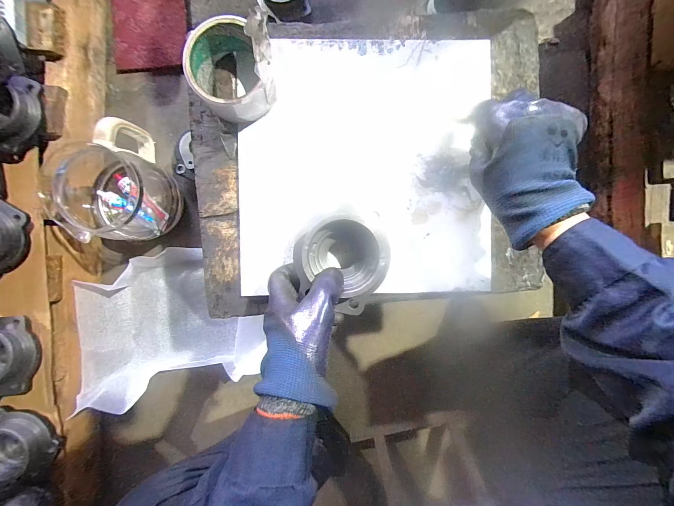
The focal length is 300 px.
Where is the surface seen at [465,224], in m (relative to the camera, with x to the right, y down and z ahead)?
(0.156, -0.034, 0.358)

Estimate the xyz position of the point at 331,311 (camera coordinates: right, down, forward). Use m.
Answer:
(-0.005, 0.053, 0.267)

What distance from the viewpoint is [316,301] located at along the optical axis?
271 mm

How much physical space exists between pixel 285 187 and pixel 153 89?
449 millimetres

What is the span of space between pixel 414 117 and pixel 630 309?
0.900 ft

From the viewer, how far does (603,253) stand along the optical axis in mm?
229

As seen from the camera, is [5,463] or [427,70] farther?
[5,463]

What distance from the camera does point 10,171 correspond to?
461 millimetres

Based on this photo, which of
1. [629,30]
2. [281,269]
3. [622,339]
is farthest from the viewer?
[629,30]

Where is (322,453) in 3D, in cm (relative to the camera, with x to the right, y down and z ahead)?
(-2.6, 34.8, 51.3)

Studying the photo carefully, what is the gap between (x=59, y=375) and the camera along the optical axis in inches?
20.68

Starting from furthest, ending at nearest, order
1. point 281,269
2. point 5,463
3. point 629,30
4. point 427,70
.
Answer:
point 629,30, point 5,463, point 427,70, point 281,269

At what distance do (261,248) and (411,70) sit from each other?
0.901 feet

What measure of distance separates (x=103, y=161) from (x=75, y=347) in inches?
14.71

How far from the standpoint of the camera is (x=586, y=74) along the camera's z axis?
611 millimetres

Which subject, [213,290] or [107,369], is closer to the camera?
[213,290]

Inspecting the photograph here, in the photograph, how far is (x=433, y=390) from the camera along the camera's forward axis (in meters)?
0.629

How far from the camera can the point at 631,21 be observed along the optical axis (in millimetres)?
541

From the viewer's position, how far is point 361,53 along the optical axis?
345mm

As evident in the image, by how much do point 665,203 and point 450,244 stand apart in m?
0.463

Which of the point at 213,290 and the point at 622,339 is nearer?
the point at 622,339

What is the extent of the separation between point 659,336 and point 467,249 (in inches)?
7.03

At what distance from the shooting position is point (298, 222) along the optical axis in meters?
0.355
